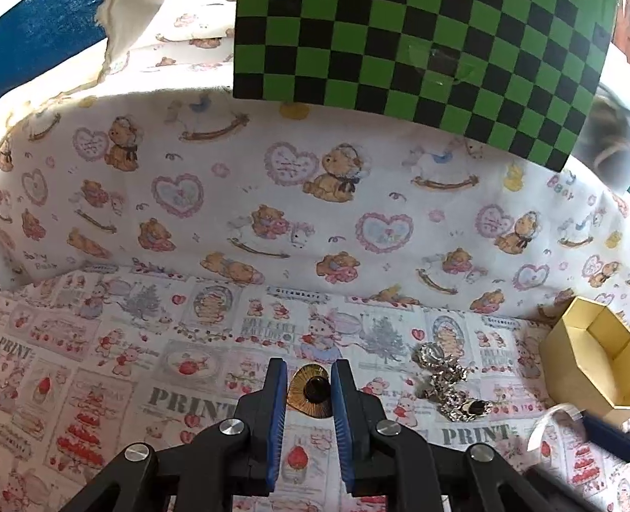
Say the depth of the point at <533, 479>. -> It's 89 mm away.
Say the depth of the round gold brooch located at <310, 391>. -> It's 113 mm away.
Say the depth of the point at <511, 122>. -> It's 117 mm away.
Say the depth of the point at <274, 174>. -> It's 169 mm away.
